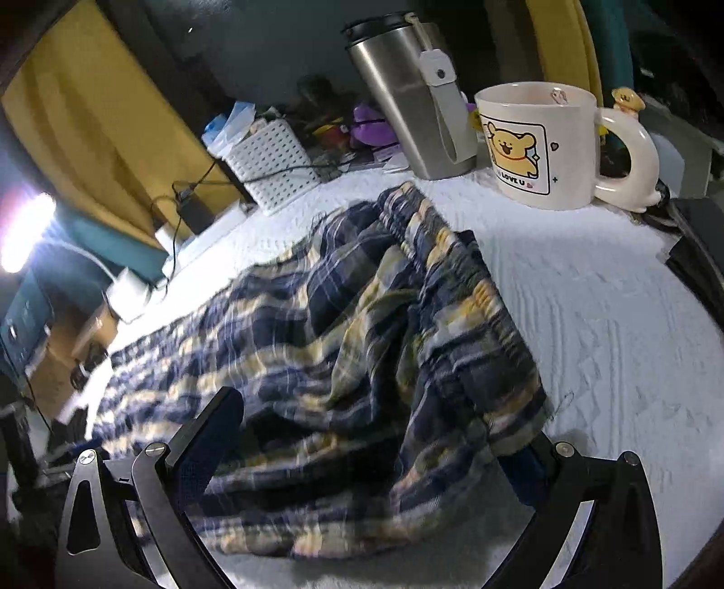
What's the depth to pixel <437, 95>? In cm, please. around 15.9 cm
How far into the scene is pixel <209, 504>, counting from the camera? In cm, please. around 10.3 cm
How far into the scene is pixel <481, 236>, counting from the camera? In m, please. around 0.173 m
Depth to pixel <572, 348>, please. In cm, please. around 10.3 cm
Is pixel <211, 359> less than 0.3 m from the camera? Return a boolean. true
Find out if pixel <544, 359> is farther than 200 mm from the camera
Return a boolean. false
